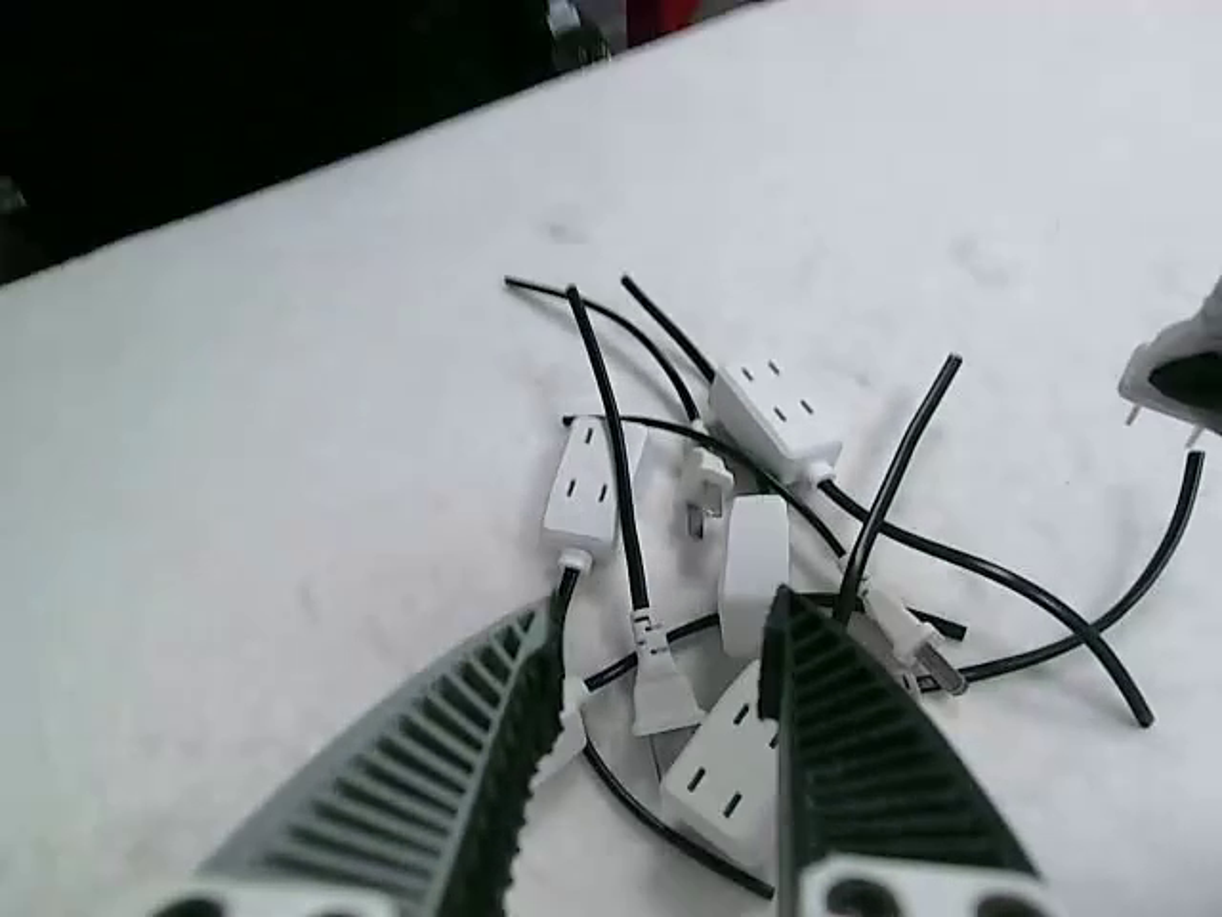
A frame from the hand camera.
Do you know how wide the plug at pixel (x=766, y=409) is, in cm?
3.1 cm

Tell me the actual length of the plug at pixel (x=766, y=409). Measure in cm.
4.8 cm

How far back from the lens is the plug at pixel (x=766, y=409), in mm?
283 mm

